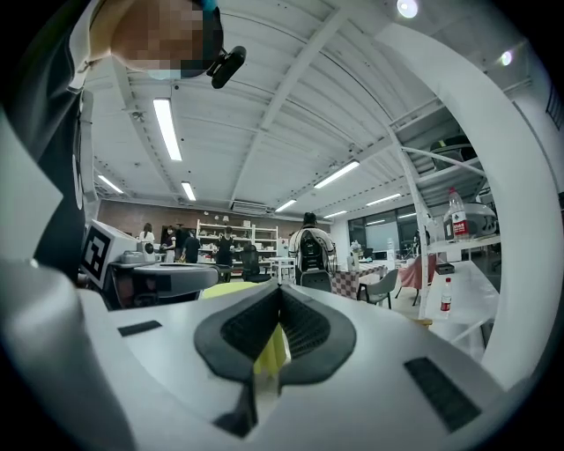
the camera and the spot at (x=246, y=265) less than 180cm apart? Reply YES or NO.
NO
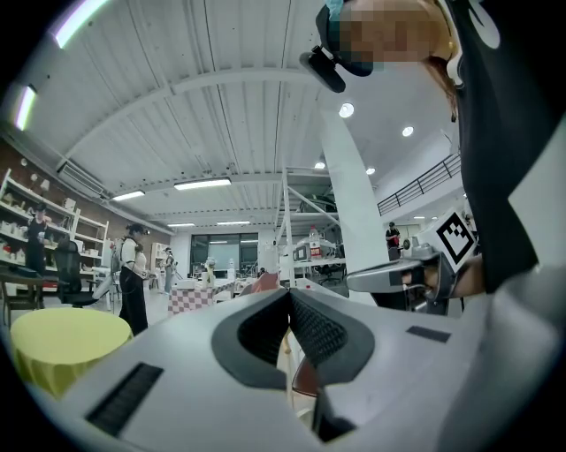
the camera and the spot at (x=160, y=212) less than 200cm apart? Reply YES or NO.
NO
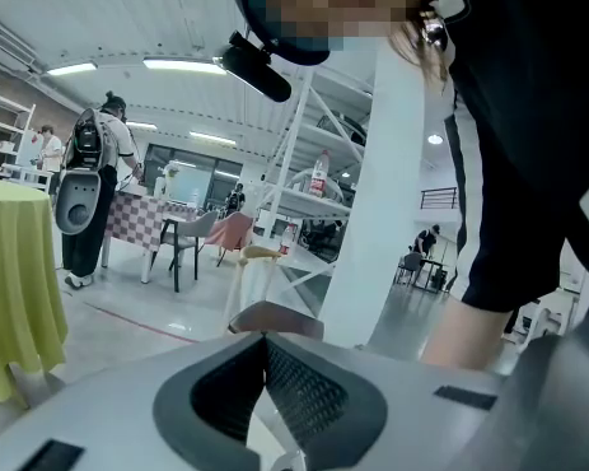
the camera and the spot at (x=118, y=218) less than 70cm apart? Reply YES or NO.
NO
